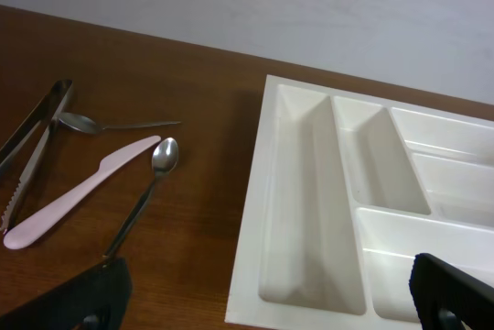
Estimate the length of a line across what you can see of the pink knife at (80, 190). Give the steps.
Physical span ≈ 16.2 cm
Edges: (7, 247), (151, 136)
Apparent span = √((151 − 7)² + (247 − 136)²) = 182 px
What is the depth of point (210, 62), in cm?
52.8
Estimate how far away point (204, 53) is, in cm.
54.9
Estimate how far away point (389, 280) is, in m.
0.265
